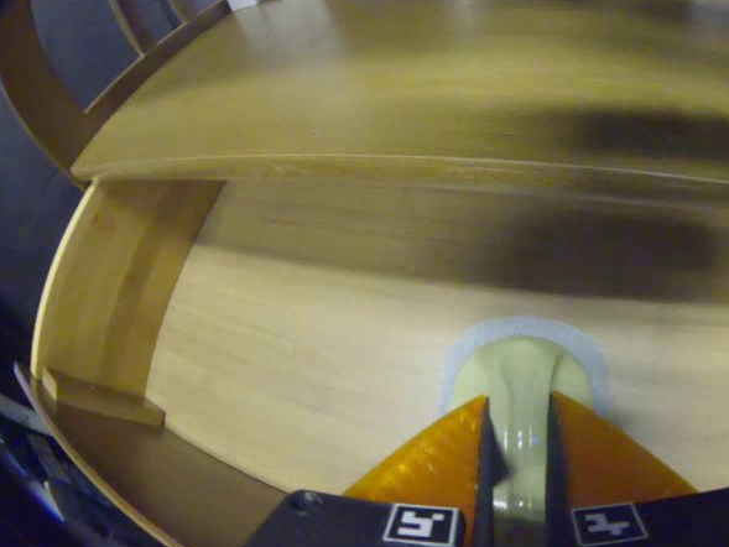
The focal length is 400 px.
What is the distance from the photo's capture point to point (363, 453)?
0.581ft

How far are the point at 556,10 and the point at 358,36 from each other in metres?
0.083

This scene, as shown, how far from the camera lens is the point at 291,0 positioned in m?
0.218

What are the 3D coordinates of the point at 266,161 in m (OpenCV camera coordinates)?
(-0.032, -0.037, 0.116)

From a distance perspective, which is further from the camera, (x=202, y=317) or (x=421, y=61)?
(x=202, y=317)

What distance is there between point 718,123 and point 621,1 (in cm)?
10.3

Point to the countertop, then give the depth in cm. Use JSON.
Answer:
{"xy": [416, 88], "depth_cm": 10.6}

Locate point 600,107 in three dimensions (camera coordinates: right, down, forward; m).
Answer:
(0.057, -0.049, 0.080)

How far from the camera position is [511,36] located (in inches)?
4.25

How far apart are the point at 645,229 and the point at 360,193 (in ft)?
0.555

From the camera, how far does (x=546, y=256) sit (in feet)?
0.584

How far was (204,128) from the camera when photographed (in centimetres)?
14.2

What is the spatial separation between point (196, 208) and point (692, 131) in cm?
32.1

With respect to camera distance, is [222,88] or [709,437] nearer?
[709,437]

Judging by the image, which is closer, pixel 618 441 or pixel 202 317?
pixel 618 441

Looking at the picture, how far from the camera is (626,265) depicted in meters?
0.157

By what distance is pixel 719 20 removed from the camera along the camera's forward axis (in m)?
0.083

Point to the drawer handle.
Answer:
(520, 397)

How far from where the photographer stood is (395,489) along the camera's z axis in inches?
3.41
